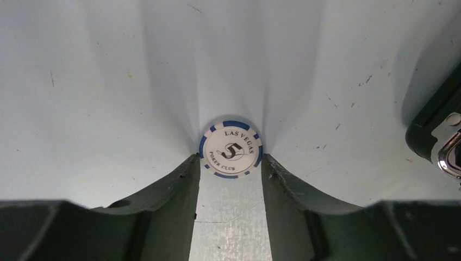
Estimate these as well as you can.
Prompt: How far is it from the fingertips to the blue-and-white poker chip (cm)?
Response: It measures 1.1 cm.

